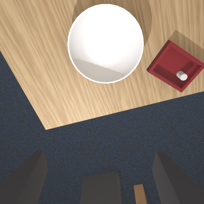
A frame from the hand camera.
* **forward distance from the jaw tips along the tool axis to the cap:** 0.28 m
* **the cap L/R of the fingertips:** right
